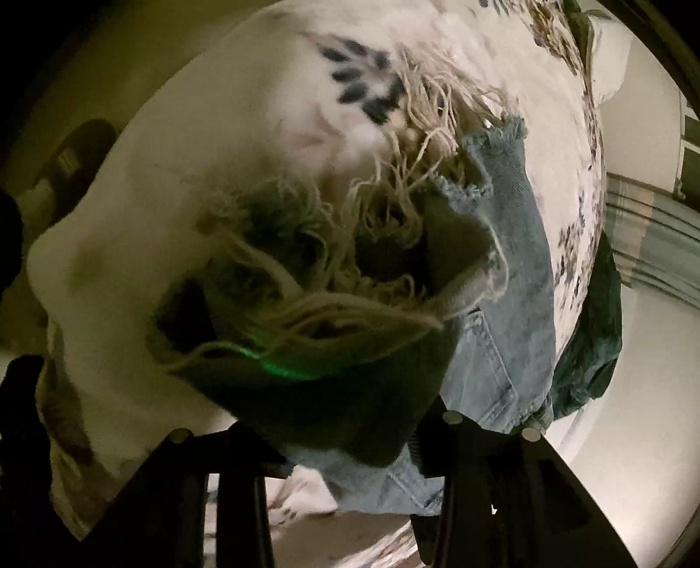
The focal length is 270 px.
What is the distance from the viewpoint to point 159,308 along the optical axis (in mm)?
107

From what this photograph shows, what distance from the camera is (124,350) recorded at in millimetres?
101

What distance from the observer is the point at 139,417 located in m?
0.112
